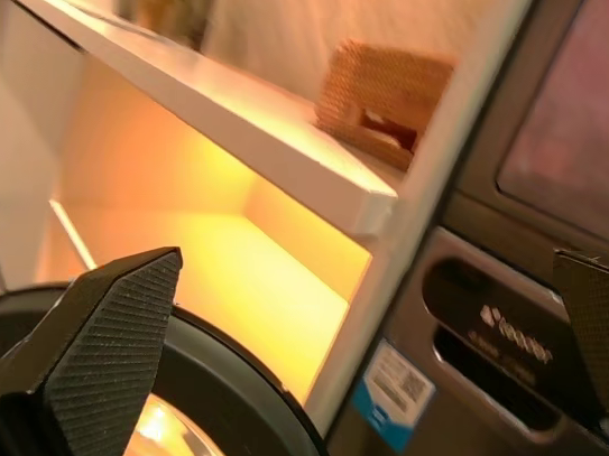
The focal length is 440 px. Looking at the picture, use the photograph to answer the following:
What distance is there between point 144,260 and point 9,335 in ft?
1.02

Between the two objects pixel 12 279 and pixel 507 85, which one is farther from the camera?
pixel 12 279

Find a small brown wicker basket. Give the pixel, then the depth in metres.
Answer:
(381, 98), 0.487 metres

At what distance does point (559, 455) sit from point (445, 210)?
176 mm

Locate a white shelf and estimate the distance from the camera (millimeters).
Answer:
(240, 130), 418 millimeters

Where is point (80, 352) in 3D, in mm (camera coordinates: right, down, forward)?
(-35, 19, 70)

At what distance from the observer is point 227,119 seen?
0.43 metres

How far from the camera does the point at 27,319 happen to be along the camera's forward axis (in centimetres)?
32.7

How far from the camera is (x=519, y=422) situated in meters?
0.29

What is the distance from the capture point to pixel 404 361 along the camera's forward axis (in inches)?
13.72

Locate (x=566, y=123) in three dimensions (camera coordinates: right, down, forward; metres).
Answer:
(0.169, -0.067, 0.276)

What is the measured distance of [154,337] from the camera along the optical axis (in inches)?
3.76

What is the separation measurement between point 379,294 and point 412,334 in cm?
4.0

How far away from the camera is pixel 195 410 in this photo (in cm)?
32.6

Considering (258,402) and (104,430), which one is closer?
(104,430)

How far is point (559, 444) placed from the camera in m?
0.28

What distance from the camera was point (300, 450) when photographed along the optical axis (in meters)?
0.34

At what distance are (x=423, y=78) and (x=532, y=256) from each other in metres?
0.23
